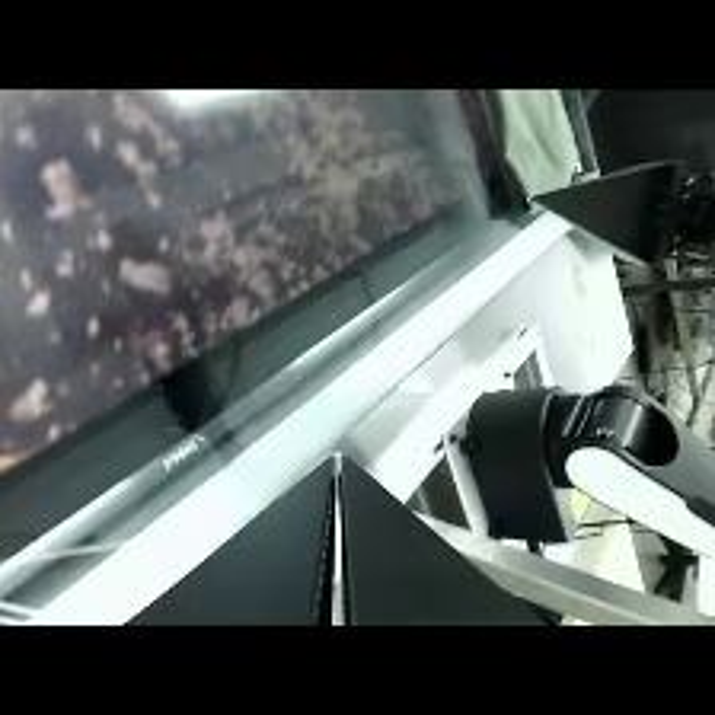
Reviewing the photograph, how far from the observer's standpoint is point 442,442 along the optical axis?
65.9 cm

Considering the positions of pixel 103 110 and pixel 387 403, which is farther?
pixel 387 403

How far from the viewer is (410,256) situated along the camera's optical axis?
0.698m

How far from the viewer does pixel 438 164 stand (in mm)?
746

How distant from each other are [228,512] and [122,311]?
5.73 inches

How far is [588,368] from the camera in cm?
101.0

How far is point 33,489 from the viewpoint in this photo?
398 mm

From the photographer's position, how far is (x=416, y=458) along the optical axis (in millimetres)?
637

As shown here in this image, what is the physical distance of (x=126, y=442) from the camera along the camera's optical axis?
17.53 inches

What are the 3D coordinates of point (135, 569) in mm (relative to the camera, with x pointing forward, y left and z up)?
(432, 111, -113)

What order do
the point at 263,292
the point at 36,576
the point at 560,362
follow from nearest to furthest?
the point at 36,576 → the point at 263,292 → the point at 560,362

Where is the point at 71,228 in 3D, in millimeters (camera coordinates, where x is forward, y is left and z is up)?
(426, 145, 79)

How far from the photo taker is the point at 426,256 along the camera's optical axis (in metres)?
0.720

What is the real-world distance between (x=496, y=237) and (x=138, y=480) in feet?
1.714

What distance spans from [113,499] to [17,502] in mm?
58

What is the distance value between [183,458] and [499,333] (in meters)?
0.444

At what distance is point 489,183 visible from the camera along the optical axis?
2.720 feet

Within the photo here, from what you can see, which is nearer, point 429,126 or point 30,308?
point 30,308

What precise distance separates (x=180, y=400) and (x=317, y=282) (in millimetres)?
166

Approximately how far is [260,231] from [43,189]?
16.9 cm

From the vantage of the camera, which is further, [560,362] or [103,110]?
[560,362]

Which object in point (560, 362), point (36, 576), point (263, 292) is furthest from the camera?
point (560, 362)

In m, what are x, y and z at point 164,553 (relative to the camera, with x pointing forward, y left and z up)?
(0.449, 0.099, -0.108)
